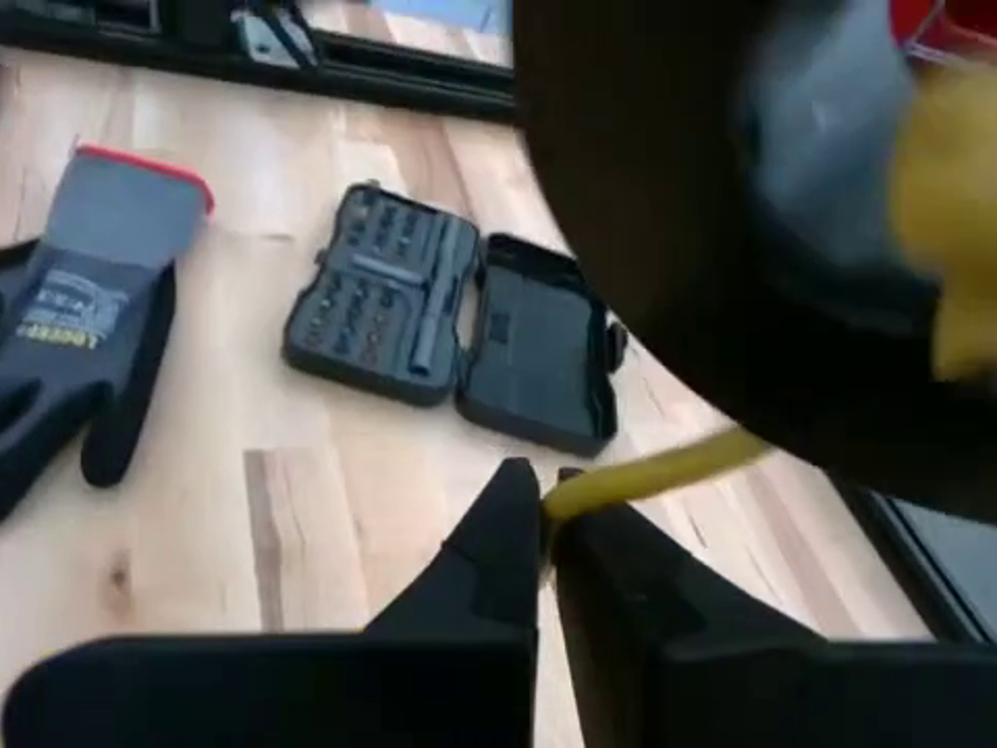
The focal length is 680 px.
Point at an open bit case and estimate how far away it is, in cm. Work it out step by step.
Pixel: (449, 312)
Edge pixels: (319, 271), (619, 363)
Size in pixels = √((619 - 319)² + (363 - 271)²) = 314 px
Actual size ≈ 18.5 cm
Depth = focal length × actual size / size in pixels = 680 × 18.5 / 314 = 40.1 cm
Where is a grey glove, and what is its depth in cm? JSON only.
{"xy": [46, 335], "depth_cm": 29.7}
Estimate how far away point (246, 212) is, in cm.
41.3
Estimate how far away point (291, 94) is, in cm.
51.6
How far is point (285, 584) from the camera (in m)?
0.276
